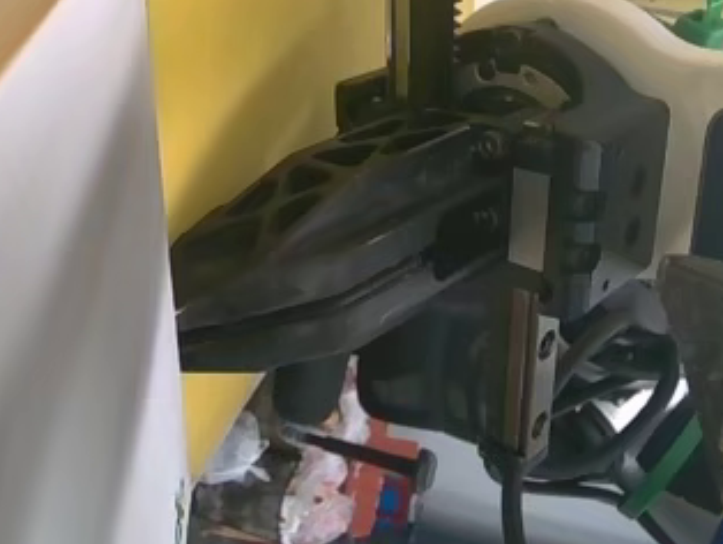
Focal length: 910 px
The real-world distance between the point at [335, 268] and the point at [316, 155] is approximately 2.2 cm.
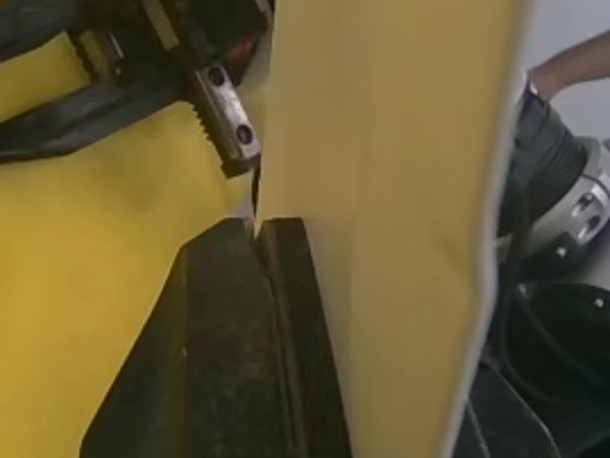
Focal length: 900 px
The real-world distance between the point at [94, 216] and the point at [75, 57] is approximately 6.3 cm.
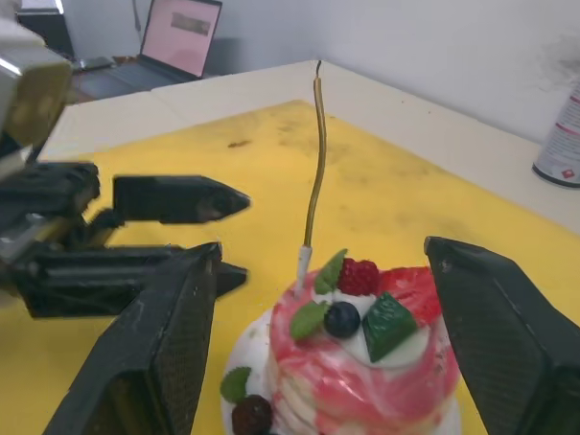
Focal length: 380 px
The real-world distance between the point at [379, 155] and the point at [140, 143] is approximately 27.7 cm.
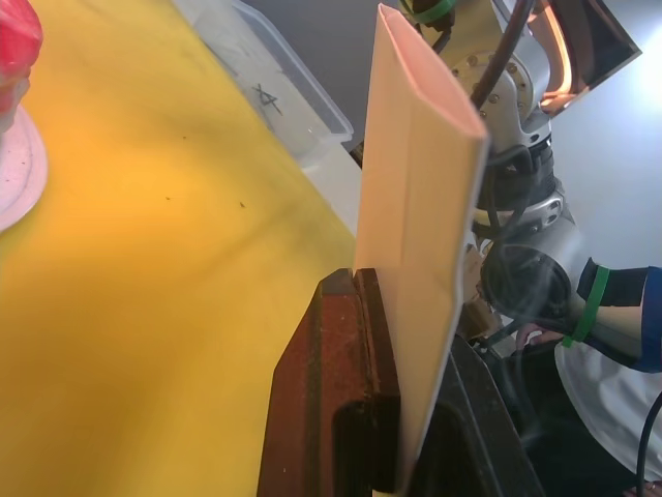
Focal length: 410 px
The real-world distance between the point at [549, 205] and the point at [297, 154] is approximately 25.9 cm.
